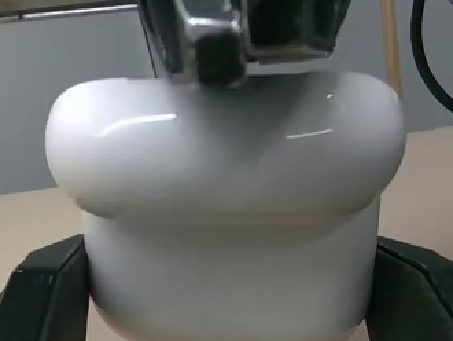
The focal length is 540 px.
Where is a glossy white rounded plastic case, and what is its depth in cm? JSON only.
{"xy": [228, 202], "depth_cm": 7.4}
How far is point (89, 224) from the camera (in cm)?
8.9
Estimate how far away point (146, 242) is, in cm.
8.7
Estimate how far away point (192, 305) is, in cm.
9.2
